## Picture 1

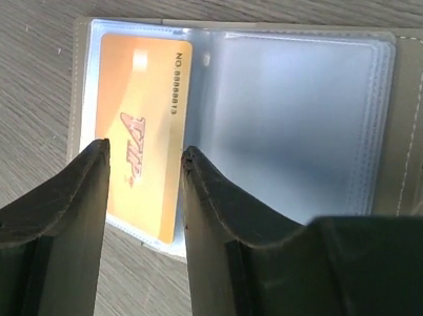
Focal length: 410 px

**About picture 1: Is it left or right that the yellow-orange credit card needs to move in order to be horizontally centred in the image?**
right

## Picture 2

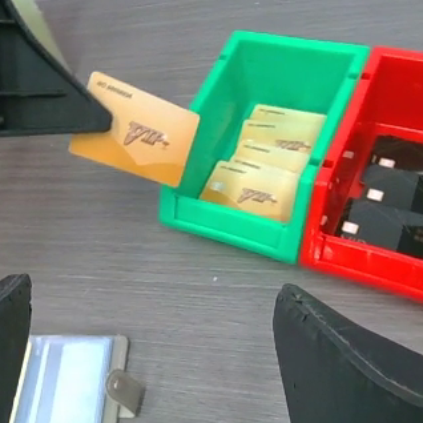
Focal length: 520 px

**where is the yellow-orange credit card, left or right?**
left

